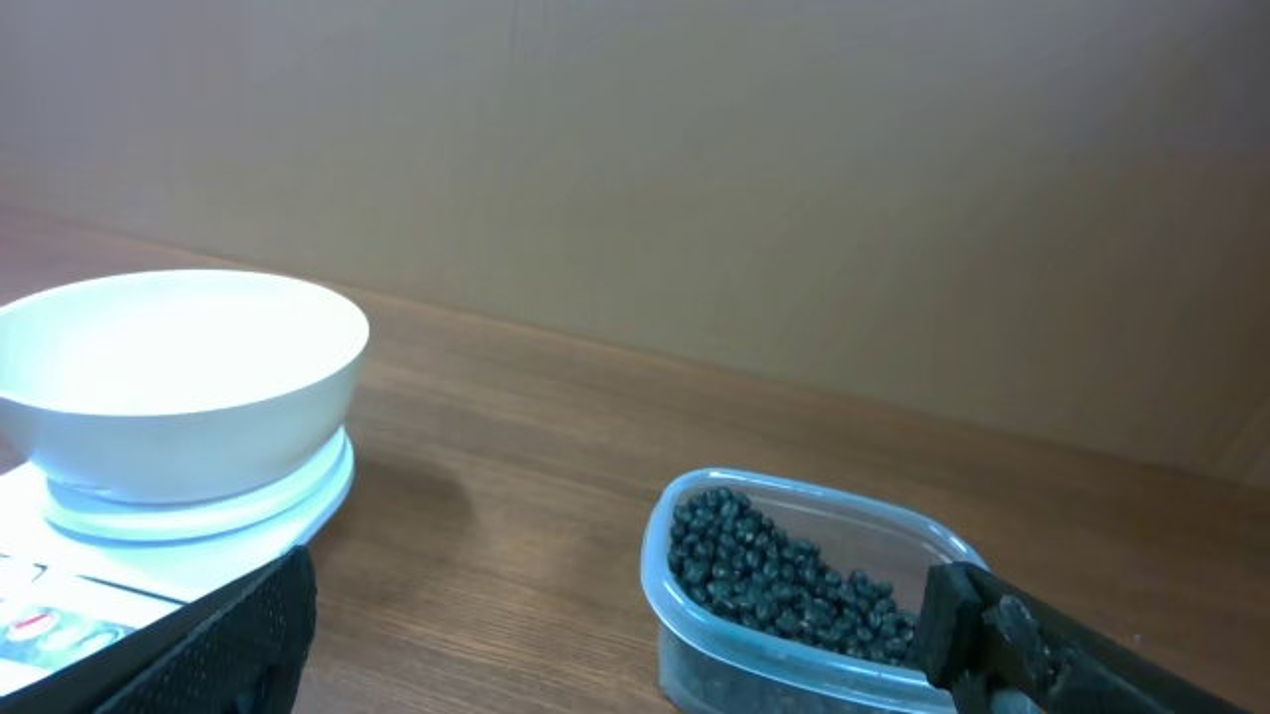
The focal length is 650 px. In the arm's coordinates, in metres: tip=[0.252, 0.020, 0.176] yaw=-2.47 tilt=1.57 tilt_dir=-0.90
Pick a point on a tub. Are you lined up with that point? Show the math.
Tub: at (675, 597)
Where the gripper would land if lowered vertically: below the picture
Offset right in the picture: about 0.038 m
Offset up in the picture: about 0.118 m
Picture right, in the arm's axes = (cos(yaw), sin(yaw)) = (cos(-2.47), sin(-2.47)) = (-0.783, -0.622)
Picture up, in the arm's axes = (-sin(yaw), cos(yaw)) = (0.622, -0.783)
Move = offset right * picture right + offset up * picture up = 0.038 * (-0.783, -0.622) + 0.118 * (0.622, -0.783) = (0.044, -0.116) m
Goal = tip + move = (0.252, 0.020) + (0.044, -0.116) = (0.296, -0.096) m
Distance to move = sqrt(0.044^2 + (-0.116)^2) = 0.124 m
Lined up (within 0.02 m)? 0.124 >= 0.02, so no
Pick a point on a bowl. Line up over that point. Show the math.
Bowl: at (181, 377)
Where the gripper would land if lowered vertically: below the picture
Offset right in the picture: about -0.244 m
Offset up in the picture: about 0.262 m
Picture right, in the arm's axes = (cos(yaw), sin(yaw)) = (cos(-2.47), sin(-2.47)) = (-0.783, -0.622)
Picture up, in the arm's axes = (-sin(yaw), cos(yaw)) = (0.622, -0.783)
Move = offset right * picture right + offset up * picture up = -0.244 * (-0.783, -0.622) + 0.262 * (0.622, -0.783) = (0.354, -0.053) m
Goal = tip + move = (0.252, 0.020) + (0.354, -0.053) = (0.606, -0.033) m
Distance to move = sqrt(0.354^2 + (-0.053)^2) = 0.358 m
Lined up before the move (within 0.02 m)? 0.358 >= 0.02, so no
